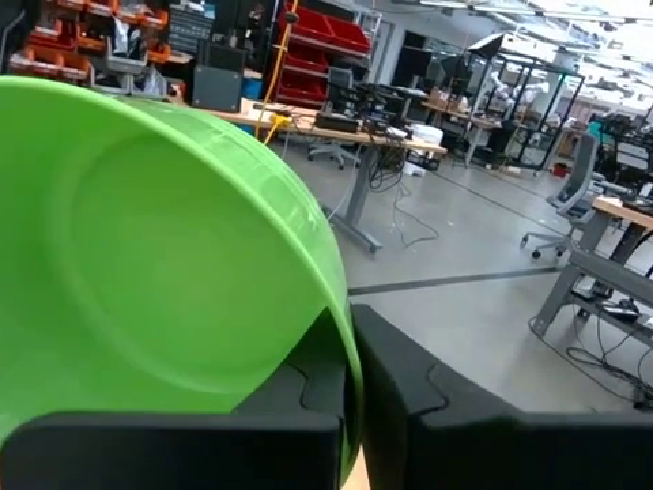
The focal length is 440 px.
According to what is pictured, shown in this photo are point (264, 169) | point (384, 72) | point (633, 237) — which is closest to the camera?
point (264, 169)

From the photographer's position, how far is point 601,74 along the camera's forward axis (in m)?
4.964

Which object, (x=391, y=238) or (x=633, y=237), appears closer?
(x=633, y=237)

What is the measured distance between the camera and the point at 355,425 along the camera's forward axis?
3.26 inches

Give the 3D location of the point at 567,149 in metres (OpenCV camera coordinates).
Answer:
(2.863, -1.141, 5.417)

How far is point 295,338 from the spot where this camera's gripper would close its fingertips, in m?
0.031

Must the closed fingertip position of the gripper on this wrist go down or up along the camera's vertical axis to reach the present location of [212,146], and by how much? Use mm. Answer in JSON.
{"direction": "up", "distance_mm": 38}

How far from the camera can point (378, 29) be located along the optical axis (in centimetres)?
510.1

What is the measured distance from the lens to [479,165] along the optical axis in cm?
588.2

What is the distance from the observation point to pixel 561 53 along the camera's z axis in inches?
205.04

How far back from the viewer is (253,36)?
4036 millimetres

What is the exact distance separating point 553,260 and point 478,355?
2072 mm

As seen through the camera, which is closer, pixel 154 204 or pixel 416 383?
pixel 416 383

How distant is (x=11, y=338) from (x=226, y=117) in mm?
2060

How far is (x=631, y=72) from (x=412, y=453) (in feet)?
19.481

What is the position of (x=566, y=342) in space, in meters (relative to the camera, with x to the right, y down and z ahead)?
(1.361, 0.553, 2.583)

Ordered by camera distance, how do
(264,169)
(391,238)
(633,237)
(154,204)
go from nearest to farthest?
1. (264,169)
2. (154,204)
3. (633,237)
4. (391,238)

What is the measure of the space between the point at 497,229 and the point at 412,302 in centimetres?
213.3

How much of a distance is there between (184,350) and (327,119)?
96.52 inches

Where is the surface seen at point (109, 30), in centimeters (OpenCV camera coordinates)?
(-86.8, -85.8, 170.2)

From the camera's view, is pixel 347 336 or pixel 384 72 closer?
pixel 347 336

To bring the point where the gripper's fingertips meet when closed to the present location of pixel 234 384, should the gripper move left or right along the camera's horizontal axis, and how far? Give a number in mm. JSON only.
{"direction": "left", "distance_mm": 34}

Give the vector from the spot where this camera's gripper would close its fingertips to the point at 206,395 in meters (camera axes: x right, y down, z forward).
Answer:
(-0.044, 0.031, 0.036)

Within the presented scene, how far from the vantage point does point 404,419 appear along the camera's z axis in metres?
0.063

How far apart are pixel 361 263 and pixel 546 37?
13.509ft

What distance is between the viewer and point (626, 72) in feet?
15.736

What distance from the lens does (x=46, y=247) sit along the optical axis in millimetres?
132
